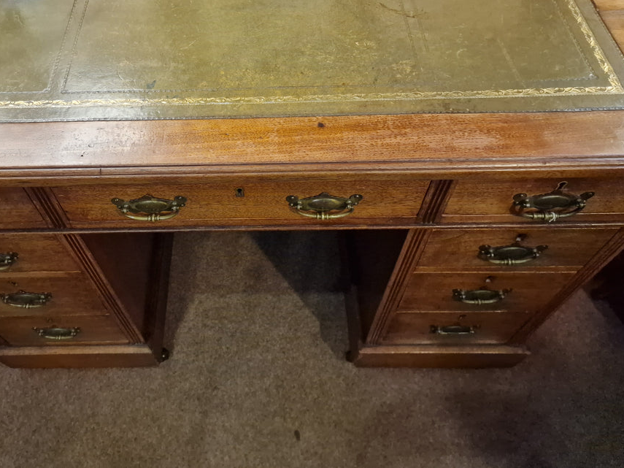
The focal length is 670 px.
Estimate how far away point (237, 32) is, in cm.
91.6
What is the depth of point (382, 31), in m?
0.91
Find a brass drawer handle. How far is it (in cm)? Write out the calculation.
Location: (549, 204)
Edge pixels: (510, 209), (594, 193)
Size in pixels = √((594 - 510)² + (209 - 193)²) = 86 px
Actual size ≈ 10.8 cm
Distance = focal length × actual size / size in pixels = 670 × 10.8 / 86 = 84.1 cm
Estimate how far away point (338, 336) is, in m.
1.41
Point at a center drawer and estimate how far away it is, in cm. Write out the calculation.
Location: (241, 203)
Edge pixels: (61, 203), (424, 193)
Size in pixels = √((424 - 61)² + (203 - 193)²) = 363 px
Actual size ≈ 47.3 cm
Distance = focal length × actual size / size in pixels = 670 × 47.3 / 363 = 87.3 cm
